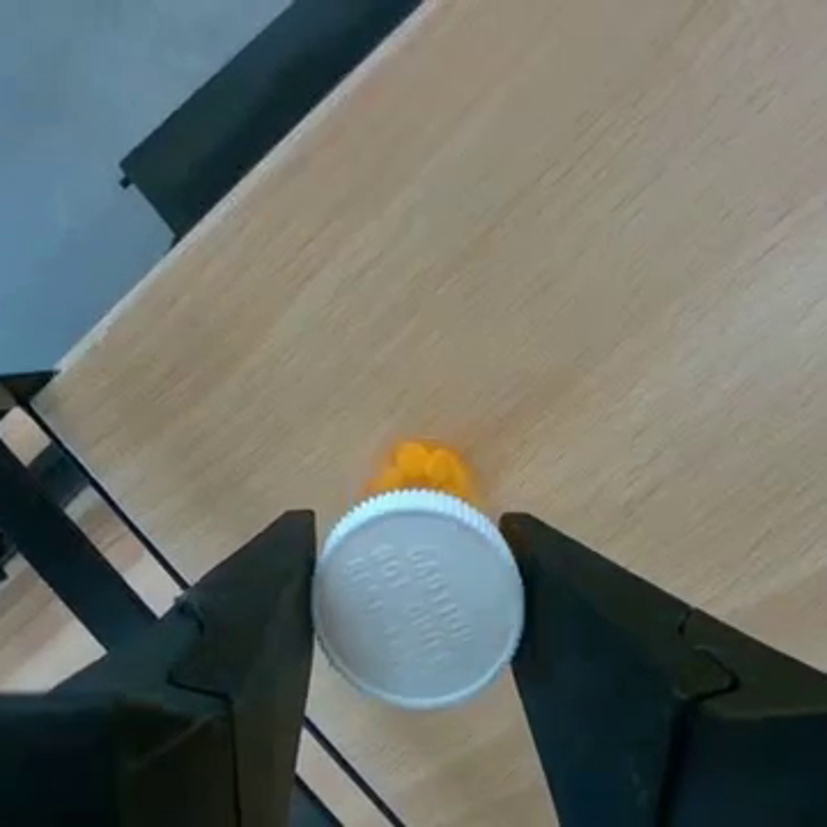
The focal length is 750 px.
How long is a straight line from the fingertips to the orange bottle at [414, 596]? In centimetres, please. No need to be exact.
2 cm.

